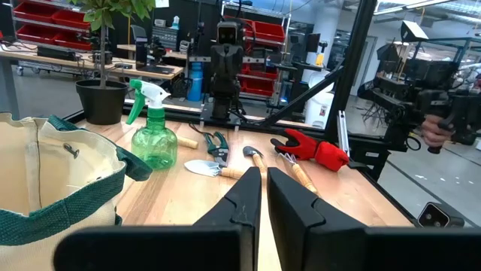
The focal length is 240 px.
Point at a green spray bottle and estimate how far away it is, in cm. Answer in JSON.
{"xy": [154, 139], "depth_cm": 45.4}
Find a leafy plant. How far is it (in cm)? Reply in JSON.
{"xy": [101, 19], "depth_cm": 55.6}
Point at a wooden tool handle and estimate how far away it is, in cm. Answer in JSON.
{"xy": [228, 172], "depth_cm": 48.3}
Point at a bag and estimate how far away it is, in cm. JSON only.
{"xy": [64, 165], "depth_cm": 25.9}
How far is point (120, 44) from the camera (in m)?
3.925
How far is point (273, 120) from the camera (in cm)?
77.3
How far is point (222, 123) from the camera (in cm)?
75.1
